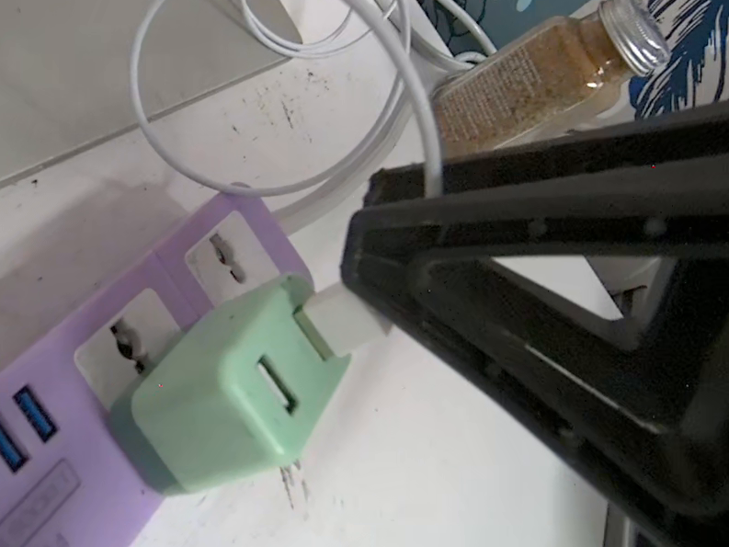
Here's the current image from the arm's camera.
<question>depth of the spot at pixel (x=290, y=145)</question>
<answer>Estimated at 297 millimetres.</answer>
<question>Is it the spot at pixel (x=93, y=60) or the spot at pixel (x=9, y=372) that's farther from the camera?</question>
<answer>The more distant is the spot at pixel (x=93, y=60).</answer>
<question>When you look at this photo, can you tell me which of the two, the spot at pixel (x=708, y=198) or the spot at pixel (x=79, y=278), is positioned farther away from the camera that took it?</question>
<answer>The spot at pixel (x=79, y=278) is more distant.</answer>
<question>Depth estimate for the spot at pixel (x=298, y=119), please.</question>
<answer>That's 310 millimetres.</answer>
